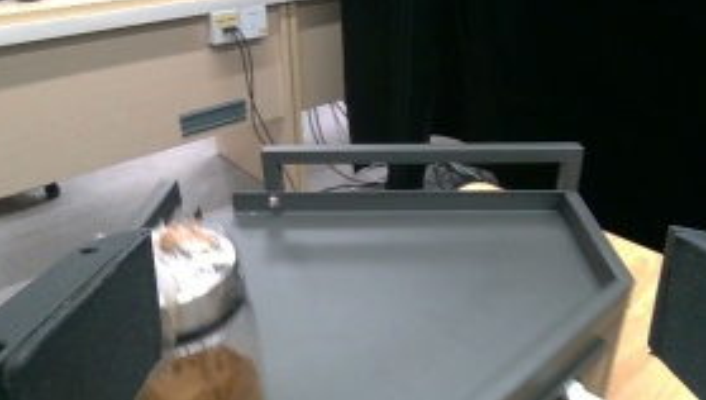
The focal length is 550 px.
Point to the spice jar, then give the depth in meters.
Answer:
(201, 381), 0.242 meters

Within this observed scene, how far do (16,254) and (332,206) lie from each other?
5.598 feet

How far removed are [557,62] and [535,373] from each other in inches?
42.23

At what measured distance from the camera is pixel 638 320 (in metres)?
0.51

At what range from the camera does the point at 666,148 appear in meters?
1.02

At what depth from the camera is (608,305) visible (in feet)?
1.00

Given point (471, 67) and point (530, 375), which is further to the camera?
point (471, 67)

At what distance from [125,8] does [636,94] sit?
1.23m

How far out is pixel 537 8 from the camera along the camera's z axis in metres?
1.22

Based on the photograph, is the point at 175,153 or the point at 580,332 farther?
the point at 175,153

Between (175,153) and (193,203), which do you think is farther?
(175,153)

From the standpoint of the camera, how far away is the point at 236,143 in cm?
230.3

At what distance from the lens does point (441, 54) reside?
1.57 m

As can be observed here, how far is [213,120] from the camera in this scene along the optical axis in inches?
68.91

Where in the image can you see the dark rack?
(403, 294)

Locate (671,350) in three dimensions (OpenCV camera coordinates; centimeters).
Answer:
(5.6, 2.7, 9.6)

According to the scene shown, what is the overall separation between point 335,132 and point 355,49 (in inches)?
21.39

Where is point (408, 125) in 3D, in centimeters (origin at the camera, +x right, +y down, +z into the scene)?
(16.2, -21.7, 161.8)

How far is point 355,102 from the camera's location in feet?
5.67
